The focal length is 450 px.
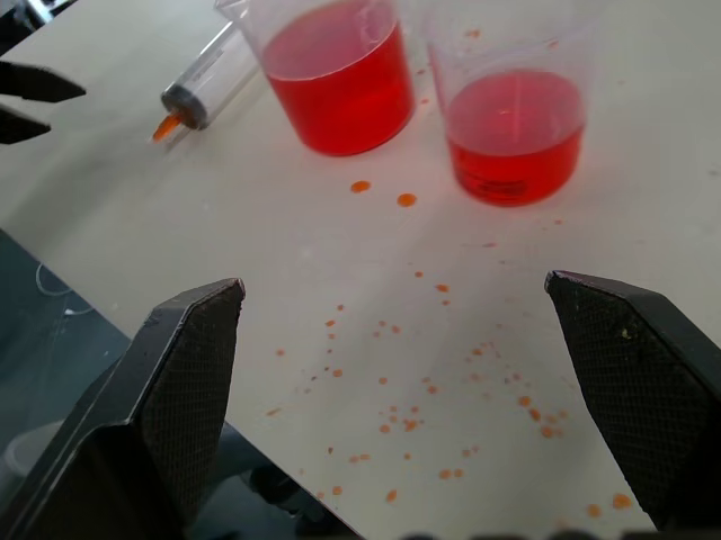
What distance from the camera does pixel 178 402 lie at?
0.067 meters

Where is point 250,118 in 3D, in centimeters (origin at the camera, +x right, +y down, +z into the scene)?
(-7.8, -11.4, 33.5)

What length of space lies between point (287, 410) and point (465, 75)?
0.165 metres

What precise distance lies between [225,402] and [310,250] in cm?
16.6

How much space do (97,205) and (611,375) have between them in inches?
14.08

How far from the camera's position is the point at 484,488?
157 millimetres

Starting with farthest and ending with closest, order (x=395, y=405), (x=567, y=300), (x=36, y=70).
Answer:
(x=36, y=70) → (x=395, y=405) → (x=567, y=300)

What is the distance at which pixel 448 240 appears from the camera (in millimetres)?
221

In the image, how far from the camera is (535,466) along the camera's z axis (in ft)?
0.508

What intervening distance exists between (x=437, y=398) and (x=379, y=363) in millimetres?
30

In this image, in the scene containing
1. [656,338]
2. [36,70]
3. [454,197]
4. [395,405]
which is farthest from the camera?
[36,70]

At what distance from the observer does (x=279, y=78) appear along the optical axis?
249 mm

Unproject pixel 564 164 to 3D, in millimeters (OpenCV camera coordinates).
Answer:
(101, -50, 212)

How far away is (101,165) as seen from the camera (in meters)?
0.363

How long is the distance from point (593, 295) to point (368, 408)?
122mm

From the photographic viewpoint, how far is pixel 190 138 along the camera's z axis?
345mm

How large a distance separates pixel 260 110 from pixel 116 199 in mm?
127

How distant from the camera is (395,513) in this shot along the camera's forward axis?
16.2 cm

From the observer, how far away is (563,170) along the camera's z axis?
0.213m

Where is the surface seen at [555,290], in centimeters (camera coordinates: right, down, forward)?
(4.5, 0.5, 9.9)

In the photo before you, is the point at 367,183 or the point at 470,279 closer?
the point at 470,279

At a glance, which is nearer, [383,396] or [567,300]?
[567,300]
